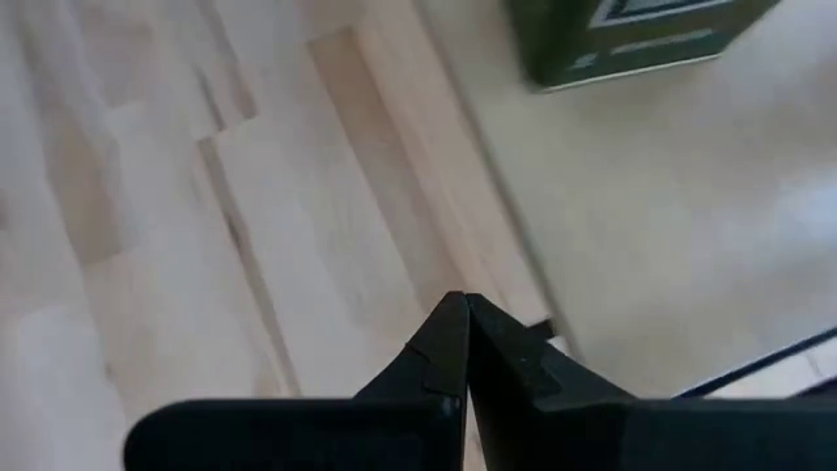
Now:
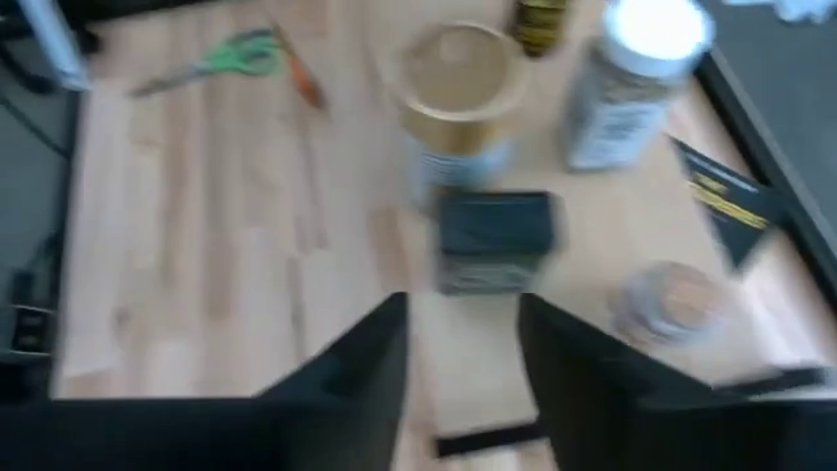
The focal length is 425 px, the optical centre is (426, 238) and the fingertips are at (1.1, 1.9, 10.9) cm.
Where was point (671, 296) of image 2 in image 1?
out of view
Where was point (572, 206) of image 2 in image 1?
out of view
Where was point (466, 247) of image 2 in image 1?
out of view
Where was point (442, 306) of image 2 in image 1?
[532, 109]
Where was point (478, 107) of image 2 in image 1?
out of view
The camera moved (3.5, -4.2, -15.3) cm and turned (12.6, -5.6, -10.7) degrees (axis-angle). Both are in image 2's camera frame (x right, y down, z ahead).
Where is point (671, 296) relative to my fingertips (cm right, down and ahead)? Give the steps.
Same point in image 1: out of view, so can't triangulate
Depth: about 22.8 cm
Right of the camera: about 13.3 cm
Down from the camera: about 3.2 cm
From the fingertips = (right, down, depth) - fingertips = (13.3, 3.2, 22.8) - (1.1, 1.9, 10.9) = (12.2, 1.3, 11.9) cm
Between the fingers? no
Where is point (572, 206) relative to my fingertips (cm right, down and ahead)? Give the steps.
Same point in image 1: out of view, so can't triangulate
Depth: about 28.0 cm
Right of the camera = (x - centre x) * depth / focal length = (572 - 426) * 28.0 / 425 = 9.6 cm
Down from the camera = (y - centre y) * depth / focal length = (206 - 238) * 28.0 / 425 = -2.1 cm
From the fingertips = (right, down, depth) - fingertips = (9.6, -2.1, 28.0) - (1.1, 1.9, 10.9) = (8.5, -4.0, 17.1) cm
Between the fingers? no
